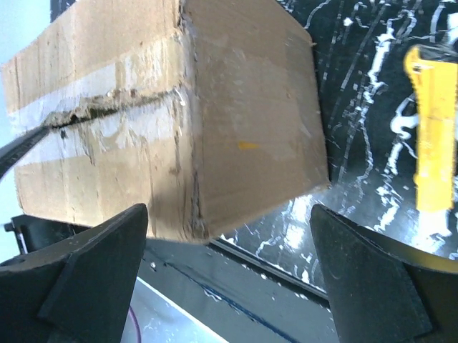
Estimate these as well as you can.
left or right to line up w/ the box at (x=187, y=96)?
left
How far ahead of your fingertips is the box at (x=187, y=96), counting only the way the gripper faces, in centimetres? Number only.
2.7
